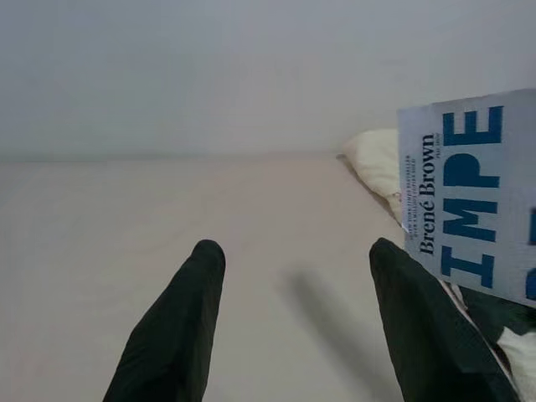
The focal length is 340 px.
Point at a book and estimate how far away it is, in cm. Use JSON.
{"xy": [467, 150], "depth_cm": 25.2}
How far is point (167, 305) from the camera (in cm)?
7.1
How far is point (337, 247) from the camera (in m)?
0.627
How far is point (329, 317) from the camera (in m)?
0.503
